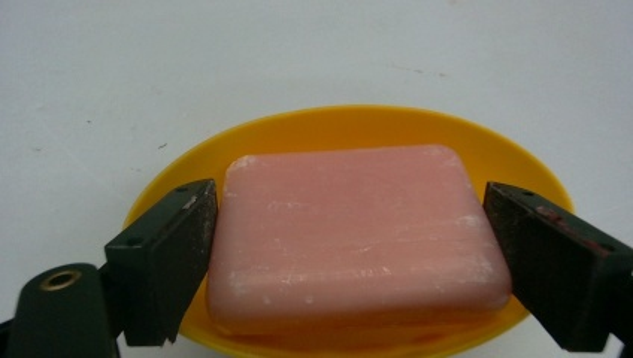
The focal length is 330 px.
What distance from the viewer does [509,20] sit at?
8.33 inches

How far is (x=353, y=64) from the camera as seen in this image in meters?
0.191

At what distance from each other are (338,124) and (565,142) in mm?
139

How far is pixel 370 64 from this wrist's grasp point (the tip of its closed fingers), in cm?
11.1

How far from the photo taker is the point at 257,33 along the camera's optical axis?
0.200 meters

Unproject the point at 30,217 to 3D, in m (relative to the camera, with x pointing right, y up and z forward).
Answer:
(-0.130, -0.017, 0.146)

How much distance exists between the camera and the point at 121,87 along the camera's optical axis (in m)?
0.180

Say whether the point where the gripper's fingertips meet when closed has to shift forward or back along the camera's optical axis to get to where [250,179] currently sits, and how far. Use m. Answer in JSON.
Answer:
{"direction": "back", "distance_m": 0.033}

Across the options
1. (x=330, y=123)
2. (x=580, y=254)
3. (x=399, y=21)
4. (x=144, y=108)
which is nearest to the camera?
(x=580, y=254)

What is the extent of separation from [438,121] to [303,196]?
0.057 meters

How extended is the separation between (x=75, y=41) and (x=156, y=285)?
20.4cm

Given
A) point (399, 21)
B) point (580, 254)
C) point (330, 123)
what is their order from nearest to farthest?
1. point (580, 254)
2. point (330, 123)
3. point (399, 21)

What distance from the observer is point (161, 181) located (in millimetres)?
90

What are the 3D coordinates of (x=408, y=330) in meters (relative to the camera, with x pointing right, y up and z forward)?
(0.025, -0.042, 0.089)

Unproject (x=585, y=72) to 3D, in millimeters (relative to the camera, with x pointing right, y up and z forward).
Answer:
(162, 64, 193)

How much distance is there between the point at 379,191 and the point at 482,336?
0.046 metres

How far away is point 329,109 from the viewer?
106 mm

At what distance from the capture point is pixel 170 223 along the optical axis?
69 mm

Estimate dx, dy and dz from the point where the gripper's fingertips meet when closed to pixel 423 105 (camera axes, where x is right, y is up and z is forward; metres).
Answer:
(0.049, 0.049, 0.066)

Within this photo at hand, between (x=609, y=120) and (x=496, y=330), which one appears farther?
(x=609, y=120)

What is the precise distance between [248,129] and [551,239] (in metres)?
0.085

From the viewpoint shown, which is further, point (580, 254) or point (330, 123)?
point (330, 123)

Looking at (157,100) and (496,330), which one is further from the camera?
(157,100)

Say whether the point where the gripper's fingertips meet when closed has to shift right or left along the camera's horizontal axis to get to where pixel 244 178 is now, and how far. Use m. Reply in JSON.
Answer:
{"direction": "left", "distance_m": 0.028}

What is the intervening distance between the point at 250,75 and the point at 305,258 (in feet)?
0.470

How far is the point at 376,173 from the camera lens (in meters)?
0.082

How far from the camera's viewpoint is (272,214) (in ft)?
0.248
